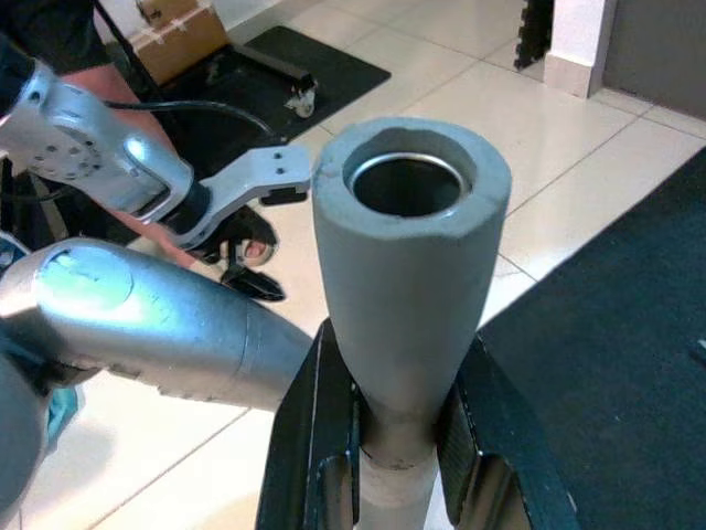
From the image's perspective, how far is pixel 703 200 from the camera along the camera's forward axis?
0.918 m

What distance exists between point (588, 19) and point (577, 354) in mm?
841

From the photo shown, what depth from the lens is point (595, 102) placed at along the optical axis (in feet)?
3.815

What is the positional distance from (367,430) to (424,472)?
0.079ft

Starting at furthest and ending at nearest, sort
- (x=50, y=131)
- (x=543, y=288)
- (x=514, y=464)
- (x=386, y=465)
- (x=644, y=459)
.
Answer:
(x=543, y=288), (x=644, y=459), (x=50, y=131), (x=386, y=465), (x=514, y=464)

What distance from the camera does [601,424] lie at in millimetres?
733

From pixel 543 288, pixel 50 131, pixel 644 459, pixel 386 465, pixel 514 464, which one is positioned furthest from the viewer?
pixel 543 288

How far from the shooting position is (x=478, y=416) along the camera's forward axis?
0.224 ft

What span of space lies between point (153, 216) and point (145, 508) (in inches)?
31.45

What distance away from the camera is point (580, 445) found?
72.5 cm

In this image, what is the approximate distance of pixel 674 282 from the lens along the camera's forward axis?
2.754 feet

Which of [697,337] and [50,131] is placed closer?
[50,131]

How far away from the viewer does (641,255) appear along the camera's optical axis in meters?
0.888

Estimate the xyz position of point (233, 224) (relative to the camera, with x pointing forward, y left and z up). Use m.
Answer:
(0.377, 0.100, 0.027)

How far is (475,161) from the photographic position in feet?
0.206

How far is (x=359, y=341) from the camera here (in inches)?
2.48

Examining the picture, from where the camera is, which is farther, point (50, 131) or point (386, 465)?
point (50, 131)

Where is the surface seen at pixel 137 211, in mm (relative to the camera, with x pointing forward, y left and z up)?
(339, 163, 35)

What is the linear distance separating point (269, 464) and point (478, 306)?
40 millimetres

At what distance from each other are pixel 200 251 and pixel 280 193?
8.7 cm

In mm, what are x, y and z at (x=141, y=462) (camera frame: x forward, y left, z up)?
(937, 442, -431)

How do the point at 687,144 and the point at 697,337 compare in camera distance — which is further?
the point at 687,144

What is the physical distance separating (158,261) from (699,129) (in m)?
1.206
